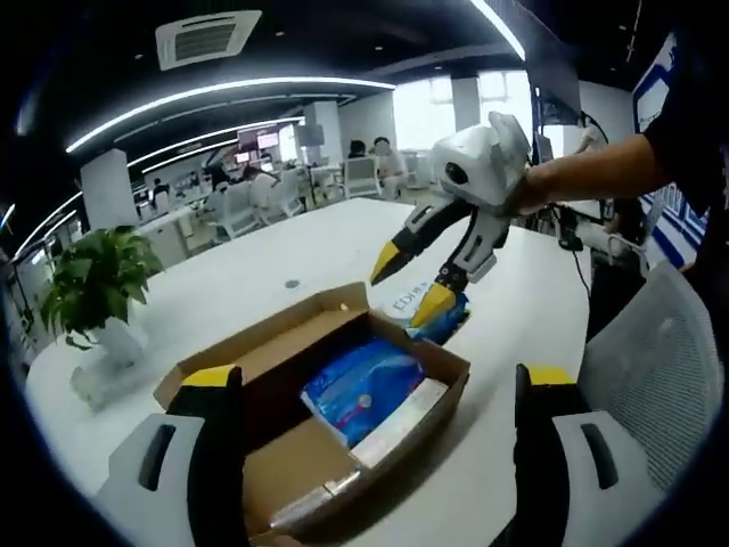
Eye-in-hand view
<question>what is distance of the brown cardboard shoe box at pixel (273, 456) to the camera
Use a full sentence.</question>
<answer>In this image, the depth of the brown cardboard shoe box at pixel (273, 456) is roughly 0.20 metres.</answer>
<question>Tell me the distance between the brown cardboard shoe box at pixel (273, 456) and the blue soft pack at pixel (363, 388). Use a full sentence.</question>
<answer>The distance separating the brown cardboard shoe box at pixel (273, 456) and the blue soft pack at pixel (363, 388) is roughly 0.15 metres.</answer>
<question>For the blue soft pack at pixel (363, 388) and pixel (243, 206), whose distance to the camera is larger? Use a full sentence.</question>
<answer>As for the blue soft pack at pixel (363, 388) and pixel (243, 206), the farther away is pixel (243, 206).</answer>
